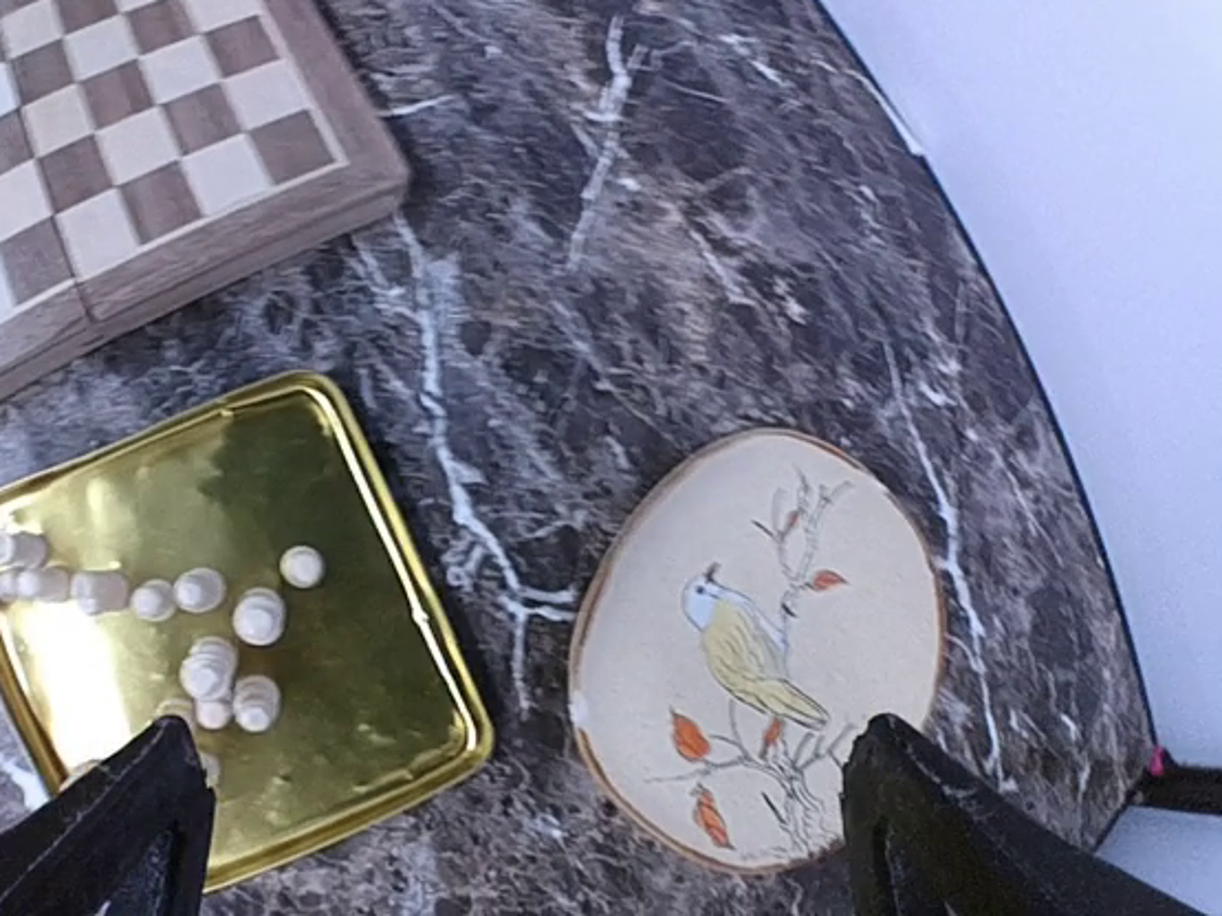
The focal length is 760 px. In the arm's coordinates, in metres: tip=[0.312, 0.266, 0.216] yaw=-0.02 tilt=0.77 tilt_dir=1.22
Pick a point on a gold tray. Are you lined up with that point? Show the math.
Gold tray: at (267, 470)
Where the gripper would land, going straight down: (375, 656)
Gap right in the picture: about -0.044 m
Gap up in the picture: about 0.072 m
Picture right, in the arm's axes = (cos(yaw), sin(yaw)) = (cos(-0.02), sin(-0.02)) = (1.000, -0.020)
Picture up, in the arm's axes = (-sin(yaw), cos(yaw)) = (0.020, 1.000)
Move = gap right * picture right + gap up * picture up = -0.044 * (1.000, -0.020) + 0.072 * (0.020, 1.000) = (-0.043, 0.073) m
Goal = tip + move = (0.312, 0.266) + (-0.043, 0.073) = (0.269, 0.339) m
Distance to move = sqrt((-0.043)^2 + 0.073^2) = 0.085 m
Lined up (within 0.02 m)? 0.085 >= 0.02, so no
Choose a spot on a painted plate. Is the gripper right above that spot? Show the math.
Painted plate: at (767, 608)
Where the gripper would land, going straight down: (375, 656)
Gap right in the picture: about 0.172 m
Gap up in the picture: about 0.014 m
Picture right, in the arm's axes = (cos(yaw), sin(yaw)) = (cos(-0.02), sin(-0.02)) = (1.000, -0.020)
Picture up, in the arm's axes = (-sin(yaw), cos(yaw)) = (0.020, 1.000)
Move = gap right * picture right + gap up * picture up = 0.172 * (1.000, -0.020) + 0.014 * (0.020, 1.000) = (0.172, 0.011) m
Goal = tip + move = (0.312, 0.266) + (0.172, 0.011) = (0.484, 0.277) m
Distance to move = sqrt(0.172^2 + 0.011^2) = 0.172 m
Lined up (within 0.02 m)? 0.172 >= 0.02, so no
